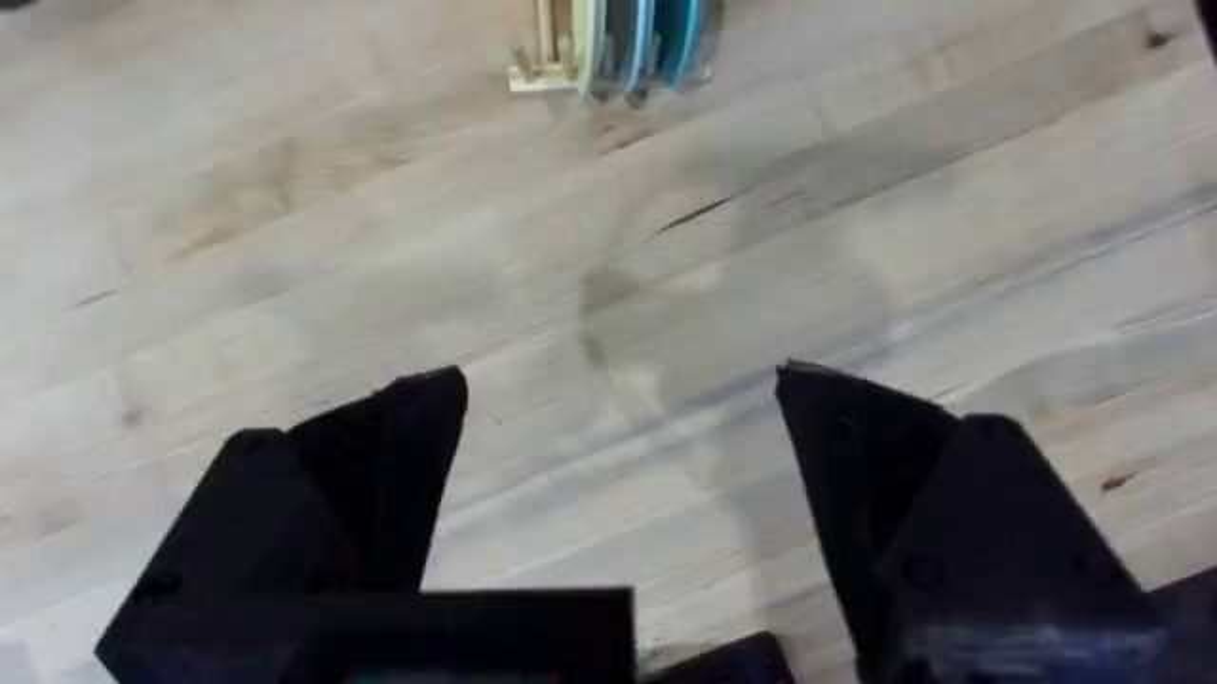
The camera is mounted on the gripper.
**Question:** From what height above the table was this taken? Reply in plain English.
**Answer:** The lens's height over the table is 46.1cm.

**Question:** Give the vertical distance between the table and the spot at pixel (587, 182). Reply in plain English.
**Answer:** The spot at pixel (587, 182) is 0.0cm above the table.

